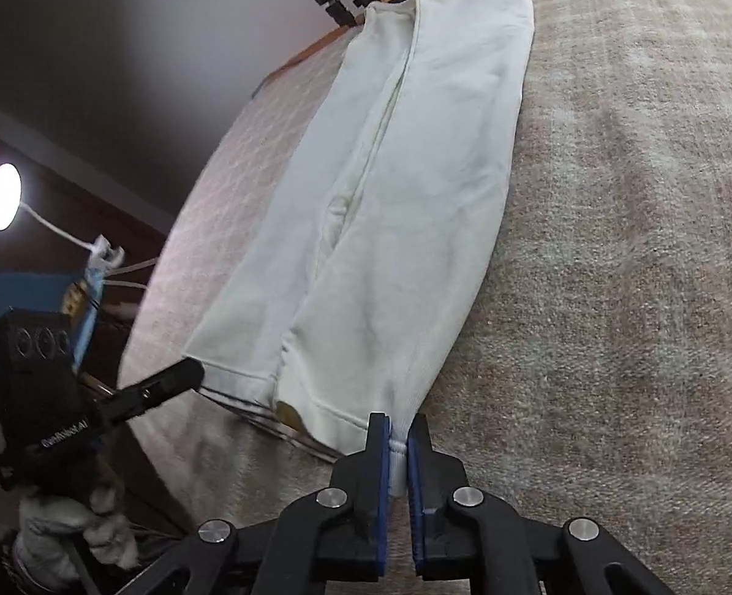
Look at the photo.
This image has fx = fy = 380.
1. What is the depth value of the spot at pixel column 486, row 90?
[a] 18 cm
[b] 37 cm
a
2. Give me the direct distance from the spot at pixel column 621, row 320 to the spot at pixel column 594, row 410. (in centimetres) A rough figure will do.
3 cm
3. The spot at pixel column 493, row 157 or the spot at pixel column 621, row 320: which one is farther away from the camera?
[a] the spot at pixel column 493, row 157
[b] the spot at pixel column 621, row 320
a
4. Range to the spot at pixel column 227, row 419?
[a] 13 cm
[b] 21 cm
b
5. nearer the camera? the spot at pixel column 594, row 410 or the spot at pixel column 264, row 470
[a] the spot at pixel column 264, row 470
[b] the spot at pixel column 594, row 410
b
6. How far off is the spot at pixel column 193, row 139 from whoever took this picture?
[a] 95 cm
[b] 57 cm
a
